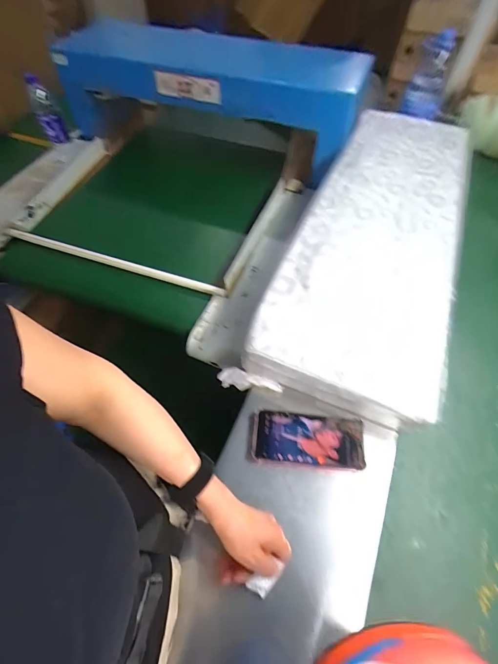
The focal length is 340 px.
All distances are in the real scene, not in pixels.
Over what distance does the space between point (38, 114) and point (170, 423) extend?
110.8 cm

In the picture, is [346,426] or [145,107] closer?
[346,426]

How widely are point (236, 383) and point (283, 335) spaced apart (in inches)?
4.73

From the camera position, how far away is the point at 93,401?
32.3 centimetres

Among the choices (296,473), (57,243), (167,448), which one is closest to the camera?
(167,448)

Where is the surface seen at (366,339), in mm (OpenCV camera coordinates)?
(187, 12, 535)

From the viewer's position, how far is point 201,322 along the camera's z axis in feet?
2.335

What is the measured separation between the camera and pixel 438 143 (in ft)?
3.018

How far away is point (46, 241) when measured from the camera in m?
0.841

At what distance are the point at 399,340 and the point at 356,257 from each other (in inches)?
7.61

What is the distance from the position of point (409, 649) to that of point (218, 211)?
116.8cm

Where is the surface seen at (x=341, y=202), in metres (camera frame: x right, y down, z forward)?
(0.201, -0.281, 0.731)

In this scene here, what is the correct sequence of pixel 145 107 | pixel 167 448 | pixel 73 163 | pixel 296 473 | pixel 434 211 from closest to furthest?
pixel 167 448 < pixel 296 473 < pixel 434 211 < pixel 73 163 < pixel 145 107

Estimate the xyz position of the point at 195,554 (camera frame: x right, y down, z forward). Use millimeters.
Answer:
(-77, 321, 485)

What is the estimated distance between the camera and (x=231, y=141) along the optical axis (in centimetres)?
113.3

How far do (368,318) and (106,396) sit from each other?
414 millimetres

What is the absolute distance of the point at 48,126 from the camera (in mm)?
962

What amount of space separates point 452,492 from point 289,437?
25.4 cm

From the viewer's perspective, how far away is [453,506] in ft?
1.594

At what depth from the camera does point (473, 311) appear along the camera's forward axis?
1.997 feet

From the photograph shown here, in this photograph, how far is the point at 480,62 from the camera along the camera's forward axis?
1.251 m

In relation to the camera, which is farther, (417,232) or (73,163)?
(73,163)

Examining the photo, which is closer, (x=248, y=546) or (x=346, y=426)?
(x=248, y=546)
